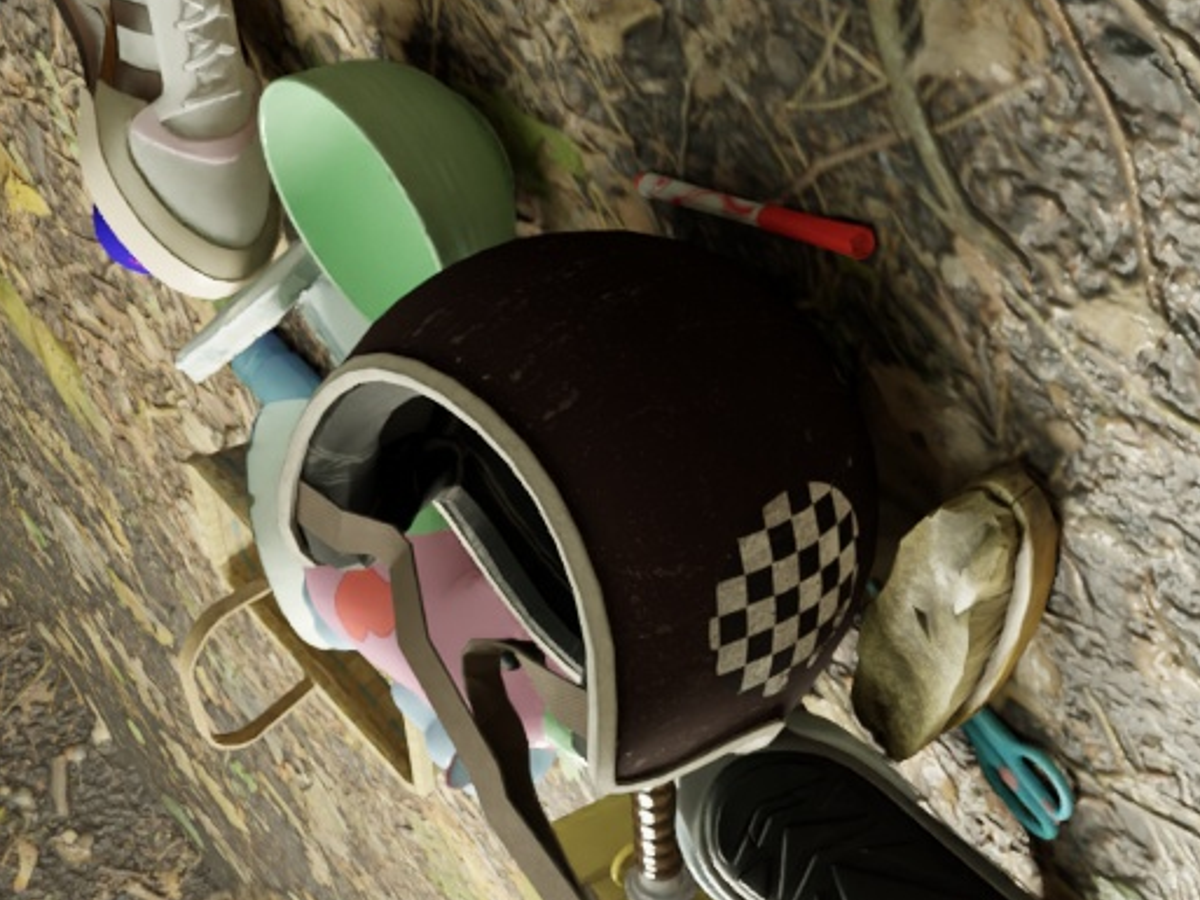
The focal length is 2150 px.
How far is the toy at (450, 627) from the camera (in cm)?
106.1
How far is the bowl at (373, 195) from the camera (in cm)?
103.4
